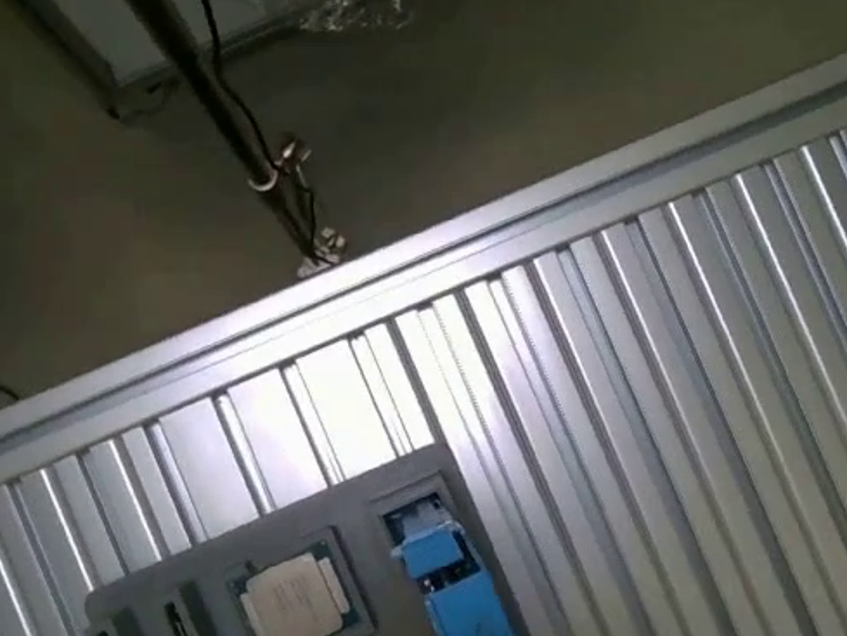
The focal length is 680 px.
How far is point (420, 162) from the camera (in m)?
1.208
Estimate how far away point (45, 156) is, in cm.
123.6
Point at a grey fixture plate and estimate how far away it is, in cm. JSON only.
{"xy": [361, 503], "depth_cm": 35.3}
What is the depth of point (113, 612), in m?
0.344
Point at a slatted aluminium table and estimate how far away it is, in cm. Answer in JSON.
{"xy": [723, 418], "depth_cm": 36.2}
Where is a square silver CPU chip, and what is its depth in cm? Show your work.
Position in the image: (297, 600)
Endpoints: (250, 623), (340, 585)
Span in the image = √((340 − 250)² + (623 − 585)²) = 98 px
True span ≈ 4.8 cm
Distance from the camera = focal length × true span ÷ span in the image = 680 × 4.8 ÷ 98 = 33.3 cm
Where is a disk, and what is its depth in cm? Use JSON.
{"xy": [446, 581], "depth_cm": 20.2}
